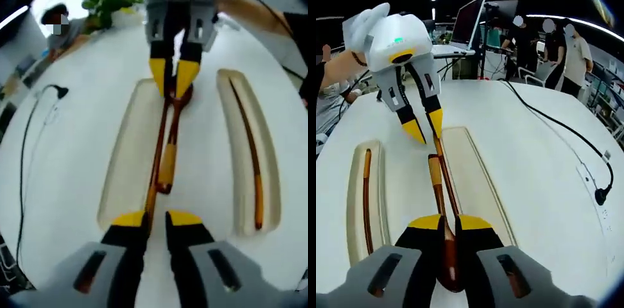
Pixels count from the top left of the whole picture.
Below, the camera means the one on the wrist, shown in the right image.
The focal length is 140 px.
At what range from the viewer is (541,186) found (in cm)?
18.9

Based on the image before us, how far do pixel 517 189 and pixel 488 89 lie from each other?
0.357 metres

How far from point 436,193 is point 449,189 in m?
0.017

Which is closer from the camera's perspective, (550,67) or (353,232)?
(353,232)

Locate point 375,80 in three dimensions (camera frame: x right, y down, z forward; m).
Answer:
(-0.116, -0.096, 0.121)

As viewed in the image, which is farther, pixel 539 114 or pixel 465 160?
pixel 539 114

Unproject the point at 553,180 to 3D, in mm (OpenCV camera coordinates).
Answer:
(146, 45, 198)

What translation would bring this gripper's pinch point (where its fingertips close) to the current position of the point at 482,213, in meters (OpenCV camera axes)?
(0.025, 0.017, 0.028)

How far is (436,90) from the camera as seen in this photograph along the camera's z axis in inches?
6.72

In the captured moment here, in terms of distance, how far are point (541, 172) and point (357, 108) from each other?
513 millimetres

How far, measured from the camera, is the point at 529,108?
36.3 centimetres

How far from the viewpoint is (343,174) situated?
0.155 metres

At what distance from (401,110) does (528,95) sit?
1.481ft

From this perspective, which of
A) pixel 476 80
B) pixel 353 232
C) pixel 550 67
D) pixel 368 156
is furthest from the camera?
pixel 550 67

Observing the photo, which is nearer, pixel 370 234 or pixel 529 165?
pixel 370 234

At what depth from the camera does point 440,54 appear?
1.113 feet

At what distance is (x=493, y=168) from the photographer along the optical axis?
0.203 m

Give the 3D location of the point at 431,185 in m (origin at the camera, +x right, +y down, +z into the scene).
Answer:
(-0.051, 0.043, 0.173)

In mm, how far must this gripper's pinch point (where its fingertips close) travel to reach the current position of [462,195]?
41

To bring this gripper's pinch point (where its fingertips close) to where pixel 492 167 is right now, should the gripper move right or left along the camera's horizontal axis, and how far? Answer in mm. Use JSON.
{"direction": "right", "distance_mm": 43}

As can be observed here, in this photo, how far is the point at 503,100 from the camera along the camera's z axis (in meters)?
0.372

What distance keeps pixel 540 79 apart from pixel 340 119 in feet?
6.814

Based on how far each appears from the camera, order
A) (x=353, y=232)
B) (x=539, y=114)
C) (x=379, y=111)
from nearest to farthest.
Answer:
(x=353, y=232) → (x=379, y=111) → (x=539, y=114)

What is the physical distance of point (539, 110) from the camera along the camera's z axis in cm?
36.6

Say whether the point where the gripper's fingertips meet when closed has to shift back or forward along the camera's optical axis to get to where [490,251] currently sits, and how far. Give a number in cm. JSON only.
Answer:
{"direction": "back", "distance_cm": 7.3}

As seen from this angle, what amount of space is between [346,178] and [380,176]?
0.241 ft

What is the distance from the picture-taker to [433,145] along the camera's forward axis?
0.222m
